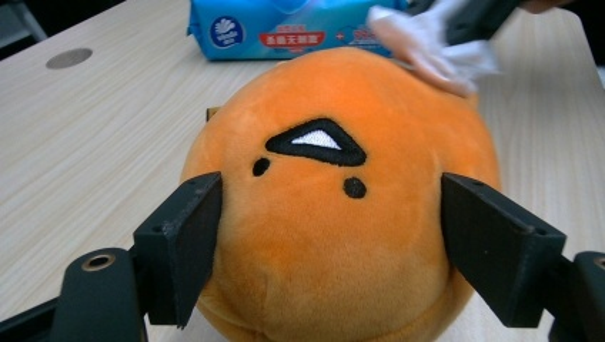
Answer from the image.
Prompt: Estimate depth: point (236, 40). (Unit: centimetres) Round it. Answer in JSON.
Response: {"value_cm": 29}

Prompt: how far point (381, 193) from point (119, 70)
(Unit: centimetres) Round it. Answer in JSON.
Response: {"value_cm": 34}

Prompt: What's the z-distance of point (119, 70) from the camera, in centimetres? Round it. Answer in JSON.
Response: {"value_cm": 32}

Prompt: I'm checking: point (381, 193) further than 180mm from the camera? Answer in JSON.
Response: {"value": false}

